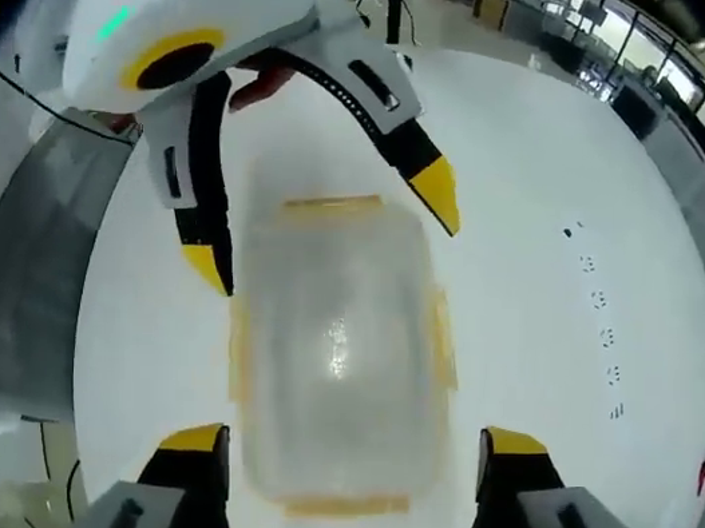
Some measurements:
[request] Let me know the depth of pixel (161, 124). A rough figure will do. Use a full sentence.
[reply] Along the camera's viewing axis, pixel (161, 124) is 10 cm out.
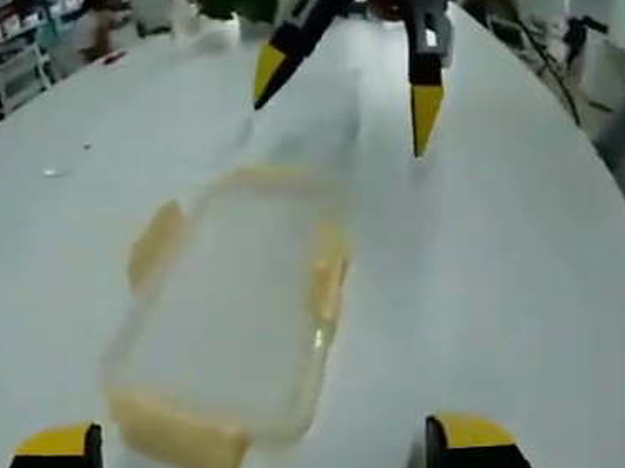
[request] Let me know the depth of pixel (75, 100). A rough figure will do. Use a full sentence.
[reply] Along the camera's viewing axis, pixel (75, 100) is 55 cm out.
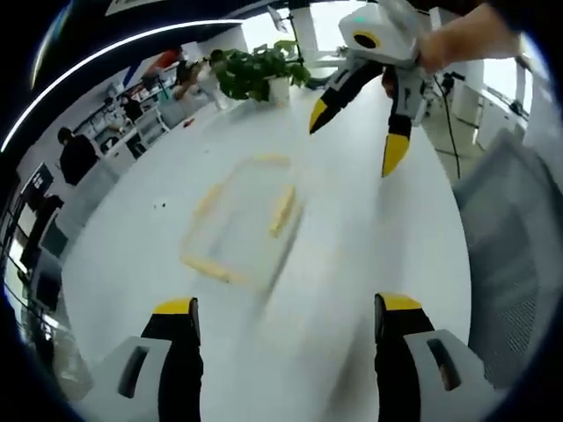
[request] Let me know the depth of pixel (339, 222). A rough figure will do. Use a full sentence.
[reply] Along the camera's viewing axis, pixel (339, 222) is 25 cm out.
